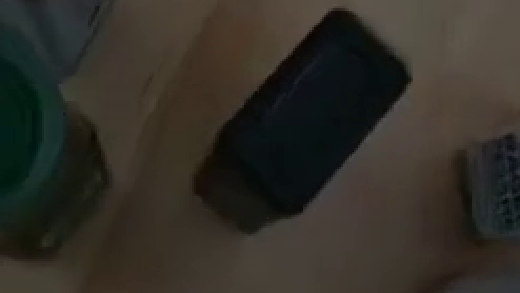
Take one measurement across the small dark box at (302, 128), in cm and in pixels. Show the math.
True size ≈ 3.1 cm
Edges: (257, 89), (343, 164)
Size in pixels = √((343 − 257)² + (164 − 89)²) = 114 px
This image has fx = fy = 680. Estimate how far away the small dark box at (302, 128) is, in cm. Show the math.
Distance = focal length × true size ÷ size in pixels = 680 × 3.1 ÷ 114 = 18.5 cm
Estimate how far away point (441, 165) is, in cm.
28.4
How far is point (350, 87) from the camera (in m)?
0.190
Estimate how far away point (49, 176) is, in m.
0.148
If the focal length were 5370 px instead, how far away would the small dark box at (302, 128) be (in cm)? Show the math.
Distance = focal length × true size ÷ size in pixels = 5370 × 3.1 ÷ 114 = 146.0 cm
